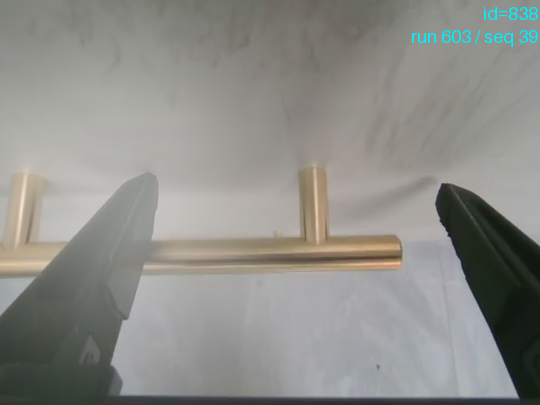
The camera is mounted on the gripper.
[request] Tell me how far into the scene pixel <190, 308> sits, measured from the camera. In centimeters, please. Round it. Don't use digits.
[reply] Fifty-one centimetres.
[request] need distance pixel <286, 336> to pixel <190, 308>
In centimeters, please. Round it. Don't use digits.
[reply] Fourteen centimetres.
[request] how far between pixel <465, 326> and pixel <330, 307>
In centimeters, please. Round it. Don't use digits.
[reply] Twenty centimetres.
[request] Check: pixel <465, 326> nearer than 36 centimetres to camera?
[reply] No.
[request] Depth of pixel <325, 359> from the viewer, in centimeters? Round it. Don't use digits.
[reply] Fifty-one centimetres.
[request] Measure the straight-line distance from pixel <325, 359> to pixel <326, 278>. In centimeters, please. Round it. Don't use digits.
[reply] Eleven centimetres.
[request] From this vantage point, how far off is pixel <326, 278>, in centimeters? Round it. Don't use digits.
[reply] Fifty-two centimetres.
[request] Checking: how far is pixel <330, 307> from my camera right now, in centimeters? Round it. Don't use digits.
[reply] Fifty-two centimetres.
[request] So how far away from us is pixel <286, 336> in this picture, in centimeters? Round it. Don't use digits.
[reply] Fifty-one centimetres.
